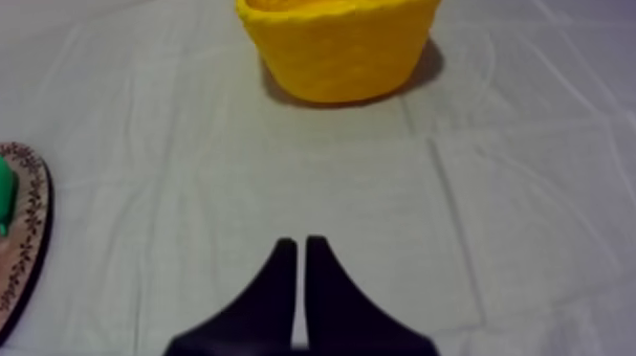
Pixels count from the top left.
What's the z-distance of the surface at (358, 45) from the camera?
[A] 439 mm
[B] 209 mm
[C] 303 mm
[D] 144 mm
[C]
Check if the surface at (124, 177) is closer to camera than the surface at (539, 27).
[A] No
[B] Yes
[B]
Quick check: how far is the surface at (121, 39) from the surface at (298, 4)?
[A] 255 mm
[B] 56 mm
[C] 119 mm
[A]
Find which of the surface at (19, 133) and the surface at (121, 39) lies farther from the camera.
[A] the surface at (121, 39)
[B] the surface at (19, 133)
[A]
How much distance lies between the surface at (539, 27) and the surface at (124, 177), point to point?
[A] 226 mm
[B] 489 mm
[B]
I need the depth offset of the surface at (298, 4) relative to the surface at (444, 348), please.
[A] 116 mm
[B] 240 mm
[B]
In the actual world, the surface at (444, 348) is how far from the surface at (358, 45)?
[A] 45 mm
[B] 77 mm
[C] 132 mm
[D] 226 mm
[D]
